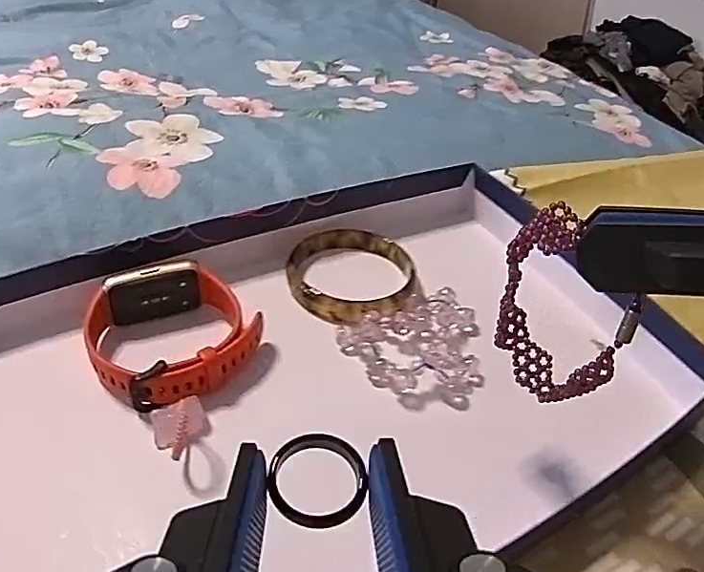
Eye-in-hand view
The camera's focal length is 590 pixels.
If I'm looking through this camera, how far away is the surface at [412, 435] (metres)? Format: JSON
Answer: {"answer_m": 0.215}
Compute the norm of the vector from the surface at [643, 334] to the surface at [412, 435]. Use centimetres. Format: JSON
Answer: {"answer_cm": 12.5}
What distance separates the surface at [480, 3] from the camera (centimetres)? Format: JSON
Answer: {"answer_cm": 227.6}
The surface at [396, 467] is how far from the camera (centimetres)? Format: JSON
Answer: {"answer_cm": 11.2}
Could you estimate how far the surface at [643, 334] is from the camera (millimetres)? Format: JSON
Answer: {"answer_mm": 253}
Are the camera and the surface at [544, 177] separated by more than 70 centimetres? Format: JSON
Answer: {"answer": false}
